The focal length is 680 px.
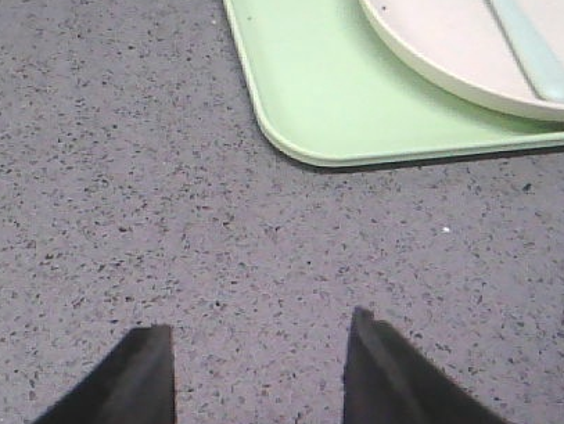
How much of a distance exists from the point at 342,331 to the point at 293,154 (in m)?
0.087

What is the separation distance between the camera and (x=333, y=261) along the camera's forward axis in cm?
29.4

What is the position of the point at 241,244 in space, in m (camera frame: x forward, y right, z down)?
(0.293, -0.017, 0.014)

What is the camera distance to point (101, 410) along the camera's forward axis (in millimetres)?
85

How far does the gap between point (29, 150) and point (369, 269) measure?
162 mm

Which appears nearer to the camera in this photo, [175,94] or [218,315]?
[218,315]

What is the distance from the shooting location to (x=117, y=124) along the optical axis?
1.064ft

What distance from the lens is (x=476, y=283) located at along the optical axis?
0.973ft

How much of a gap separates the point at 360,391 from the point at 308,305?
0.562ft

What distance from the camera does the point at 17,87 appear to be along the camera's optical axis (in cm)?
33.0

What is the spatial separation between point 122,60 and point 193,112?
0.052m

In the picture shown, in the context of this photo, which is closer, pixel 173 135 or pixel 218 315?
pixel 218 315

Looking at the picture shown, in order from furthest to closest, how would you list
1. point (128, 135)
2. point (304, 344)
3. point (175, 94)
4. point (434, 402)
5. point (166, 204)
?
point (175, 94)
point (128, 135)
point (166, 204)
point (304, 344)
point (434, 402)

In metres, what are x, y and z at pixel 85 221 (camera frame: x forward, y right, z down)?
(0.289, -0.084, 0.004)

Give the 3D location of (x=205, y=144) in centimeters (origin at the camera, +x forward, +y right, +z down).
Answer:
(32.4, -3.7, -3.2)

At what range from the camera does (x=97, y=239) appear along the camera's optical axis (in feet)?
0.931

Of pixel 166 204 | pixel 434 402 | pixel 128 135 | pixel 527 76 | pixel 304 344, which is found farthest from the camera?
pixel 527 76

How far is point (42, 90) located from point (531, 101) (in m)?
0.235

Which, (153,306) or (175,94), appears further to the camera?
(175,94)

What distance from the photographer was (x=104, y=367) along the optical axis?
98 mm

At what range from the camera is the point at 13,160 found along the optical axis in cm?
30.3

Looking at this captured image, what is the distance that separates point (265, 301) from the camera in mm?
278
